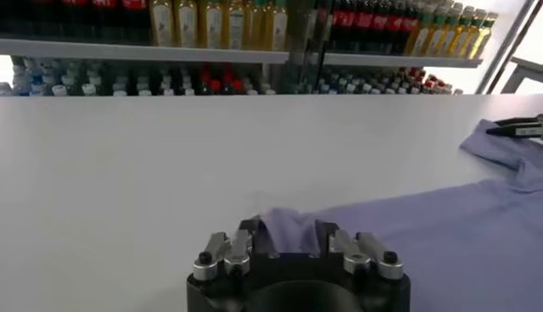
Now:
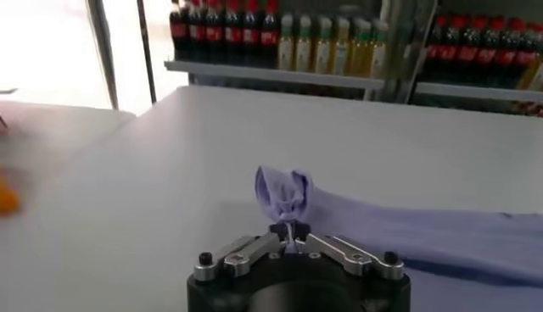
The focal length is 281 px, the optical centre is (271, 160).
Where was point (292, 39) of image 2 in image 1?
[169, 2]
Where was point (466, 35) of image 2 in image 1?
[362, 0]
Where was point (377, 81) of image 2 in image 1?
[282, 54]
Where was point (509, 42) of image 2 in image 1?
[397, 9]
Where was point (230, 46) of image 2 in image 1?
[73, 12]
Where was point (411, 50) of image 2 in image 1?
[317, 17]
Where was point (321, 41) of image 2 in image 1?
[209, 6]
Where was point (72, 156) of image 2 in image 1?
out of view
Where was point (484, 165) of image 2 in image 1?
[479, 187]
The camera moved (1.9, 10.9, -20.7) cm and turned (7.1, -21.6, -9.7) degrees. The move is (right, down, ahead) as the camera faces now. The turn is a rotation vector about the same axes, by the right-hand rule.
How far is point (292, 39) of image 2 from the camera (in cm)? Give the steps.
In image 1: (169, 2)
Lens distortion: small
Without the rotation = (169, 2) rotated by (-7.1, 21.6, 9.7) degrees = (303, 46)
Parallax in x = 303 - 292 = 11 px
Pixels from centre = 303 - 271 = 32 px
Depth = (focal length * move right - pixels from centre * move ahead) / parallax = (281 * 1.9 - 32 * (-20.7)) / 11 = (533.9 - (-662.4)) / 11 = 1196.3 / 11 = 108.8 cm
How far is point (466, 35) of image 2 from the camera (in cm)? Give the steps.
In image 1: (362, 0)
Lens distortion: small
Without the rotation = (362, 0) rotated by (-7.1, 21.6, 9.7) degrees = (521, 41)
Parallax in x = 521 - 466 = 55 px
Pixels from centre = 521 - 271 = 250 px
Depth = (focal length * move right - pixels from centre * move ahead) / parallax = (281 * 1.9 - 250 * (-20.7)) / 55 = (533.9 - (-5175)) / 55 = 5708.9 / 55 = 103.8 cm
